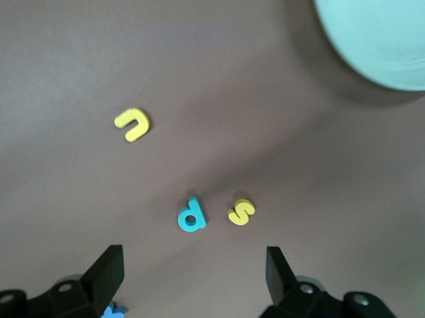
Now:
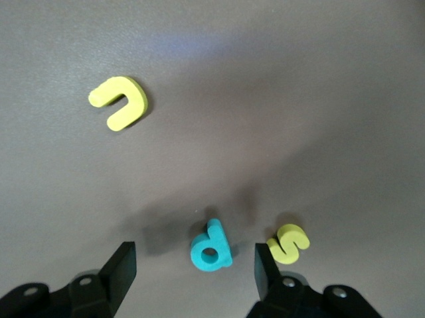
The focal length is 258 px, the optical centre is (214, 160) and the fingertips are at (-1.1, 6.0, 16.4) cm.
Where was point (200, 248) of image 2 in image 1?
[184, 215]
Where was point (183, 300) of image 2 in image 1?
[173, 253]
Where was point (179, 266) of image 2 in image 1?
[170, 228]
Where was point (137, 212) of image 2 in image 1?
[141, 194]
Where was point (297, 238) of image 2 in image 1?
[247, 207]
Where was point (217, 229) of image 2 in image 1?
[195, 203]
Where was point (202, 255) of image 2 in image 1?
[185, 220]
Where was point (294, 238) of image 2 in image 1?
[244, 207]
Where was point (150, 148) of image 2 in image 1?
[151, 151]
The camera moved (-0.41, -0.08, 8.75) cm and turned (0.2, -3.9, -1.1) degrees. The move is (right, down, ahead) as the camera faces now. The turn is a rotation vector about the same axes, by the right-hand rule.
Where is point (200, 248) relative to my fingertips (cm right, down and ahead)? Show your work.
Match in image 1: (184, 215)
Lens distortion: small
Without the rotation = (184, 215) rotated by (-0.2, 3.9, 1.1) degrees = (201, 215)
Shift in y = 215 - 248 = -33 px
Pixels from centre = 215 - 160 = 55 px
Depth = (focal length * move down - pixels from centre * move ahead) / shift = (258 * (-0.08) - 55 * 8.75) / (-33) = (-20.64 - 481.25) / (-33) = -501.89 / (-33) = 15.2 cm
Right of the camera = (x - centre x) * depth / focal length = (200 - 214) * 15.2 / 258 = -0.8 cm
Down from the camera = (y - centre y) * depth / focal length = (248 - 160) * 15.2 / 258 = 5.2 cm
From the fingertips = (right, down, depth) - fingertips = (-0.8, 5.2, 15.2) - (-1.1, 6.0, 16.4) = (0.3, -0.8, -1.2) cm
If I closed now, would that point be between the fingertips? yes
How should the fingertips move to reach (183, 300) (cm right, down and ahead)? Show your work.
Match in image 1: (173, 253)
Lens distortion: small
Without the rotation = (173, 253) rotated by (-0.2, 3.9, 1.1) degrees = (189, 253)
Shift in y = 253 - 300 = -47 px
Pixels from centre = 253 - 160 = 93 px
Depth = (focal length * move down - pixels from centre * move ahead) / shift = (258 * (-0.08) - 93 * 8.75) / (-47) = (-20.64 - 813.75) / (-47) = -834.39 / (-47) = 17.8 cm
Right of the camera = (x - centre x) * depth / focal length = (183 - 214) * 17.8 / 258 = -2.1 cm
Down from the camera = (y - centre y) * depth / focal length = (300 - 160) * 17.8 / 258 = 9.7 cm
From the fingertips = (right, down, depth) - fingertips = (-2.1, 9.7, 17.8) - (-1.1, 6.0, 16.4) = (-1.0, 3.7, 1.4) cm
If I closed now, would that point be between the fingertips? no
